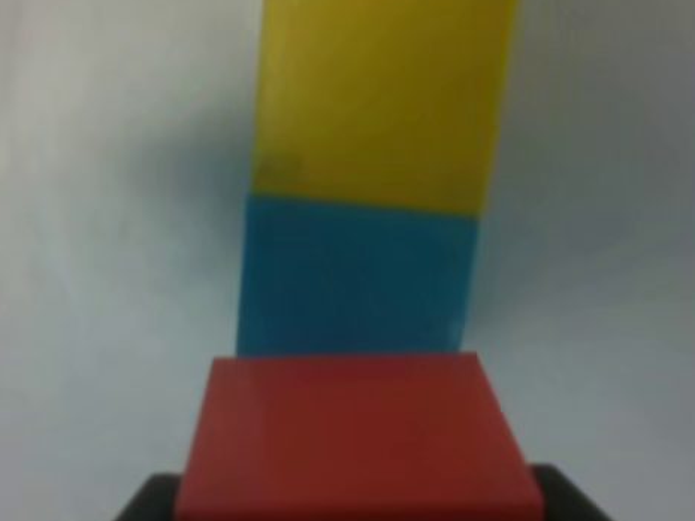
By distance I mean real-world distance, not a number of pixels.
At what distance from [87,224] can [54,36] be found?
3.9 centimetres

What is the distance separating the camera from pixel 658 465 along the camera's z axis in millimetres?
213

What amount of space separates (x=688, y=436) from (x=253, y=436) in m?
0.124

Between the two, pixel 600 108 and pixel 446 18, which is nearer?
pixel 446 18

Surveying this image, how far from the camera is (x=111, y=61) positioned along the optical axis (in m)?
0.186

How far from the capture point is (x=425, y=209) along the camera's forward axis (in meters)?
0.156

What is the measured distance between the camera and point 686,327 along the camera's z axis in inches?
8.05

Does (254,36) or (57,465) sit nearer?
(254,36)

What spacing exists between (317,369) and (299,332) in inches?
0.42

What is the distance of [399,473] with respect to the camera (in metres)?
0.120

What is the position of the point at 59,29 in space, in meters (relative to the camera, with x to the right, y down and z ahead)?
(-0.058, -0.047, 0.184)

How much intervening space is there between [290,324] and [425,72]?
49 millimetres

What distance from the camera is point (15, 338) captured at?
0.202 metres

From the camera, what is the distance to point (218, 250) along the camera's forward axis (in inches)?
7.75

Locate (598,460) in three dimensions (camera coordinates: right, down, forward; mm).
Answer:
(58, 46, 213)

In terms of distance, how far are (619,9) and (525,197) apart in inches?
1.61

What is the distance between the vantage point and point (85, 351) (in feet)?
0.667

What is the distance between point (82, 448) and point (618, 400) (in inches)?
4.86

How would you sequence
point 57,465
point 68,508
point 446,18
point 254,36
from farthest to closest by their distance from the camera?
point 57,465, point 254,36, point 446,18, point 68,508

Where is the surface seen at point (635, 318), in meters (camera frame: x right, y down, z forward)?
(0.063, 0.013, 0.204)

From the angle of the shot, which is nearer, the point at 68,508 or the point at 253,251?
the point at 68,508

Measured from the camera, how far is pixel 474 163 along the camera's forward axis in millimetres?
154

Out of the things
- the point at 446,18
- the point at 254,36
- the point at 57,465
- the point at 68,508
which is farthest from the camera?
the point at 57,465
